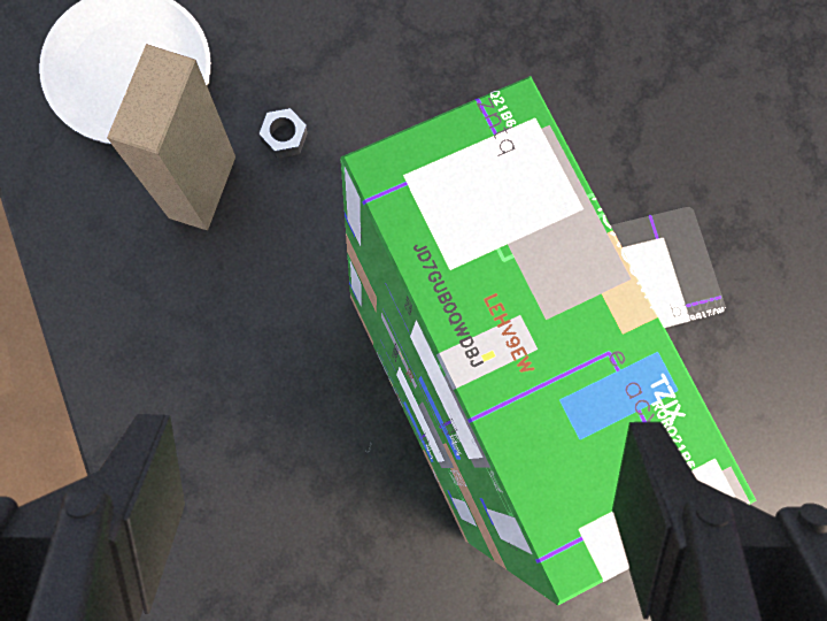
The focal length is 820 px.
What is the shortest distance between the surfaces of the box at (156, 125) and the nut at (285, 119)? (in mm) around 14 millimetres
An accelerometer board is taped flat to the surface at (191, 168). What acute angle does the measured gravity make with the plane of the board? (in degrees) around 0 degrees
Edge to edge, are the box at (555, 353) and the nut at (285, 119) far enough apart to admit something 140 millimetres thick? no
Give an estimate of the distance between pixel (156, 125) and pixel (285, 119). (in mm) around 105 millimetres
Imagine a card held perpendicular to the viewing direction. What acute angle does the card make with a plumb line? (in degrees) around 79 degrees
